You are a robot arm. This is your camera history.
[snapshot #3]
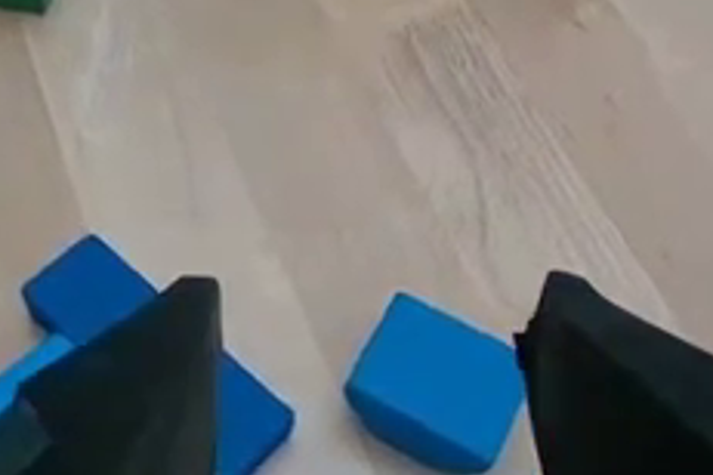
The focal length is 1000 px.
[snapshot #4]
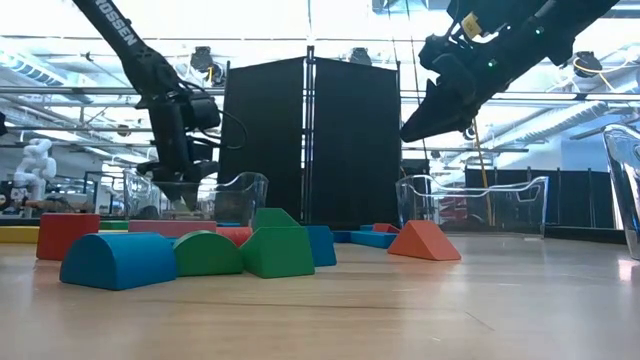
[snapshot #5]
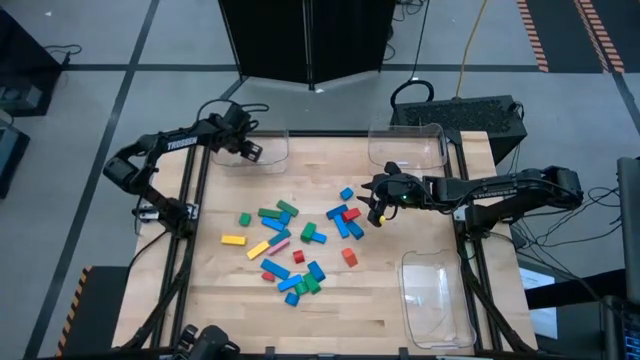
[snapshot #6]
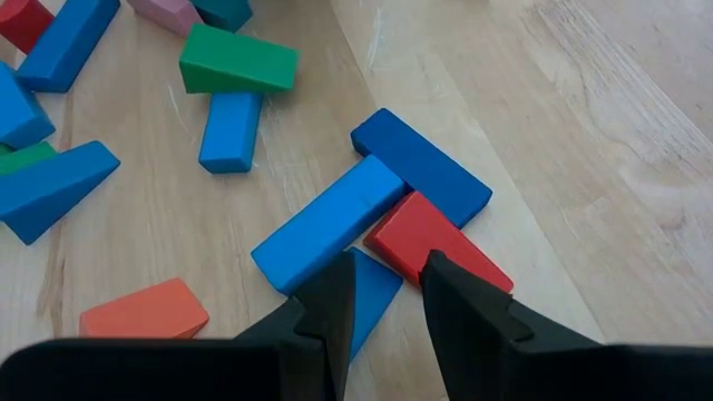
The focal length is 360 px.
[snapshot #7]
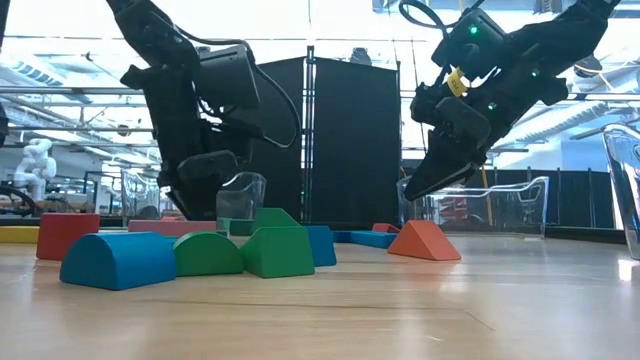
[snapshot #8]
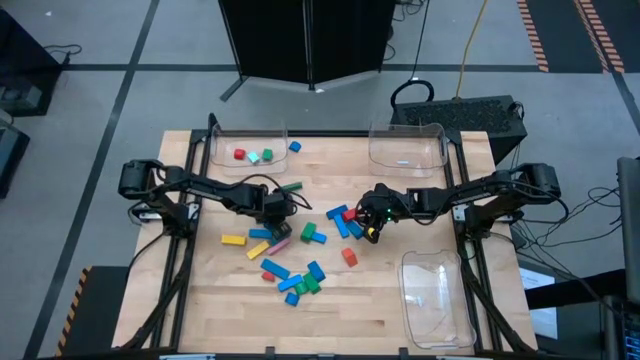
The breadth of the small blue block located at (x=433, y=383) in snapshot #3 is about 3.9 centimeters.
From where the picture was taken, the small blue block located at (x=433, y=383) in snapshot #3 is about 23.5 centimeters away.
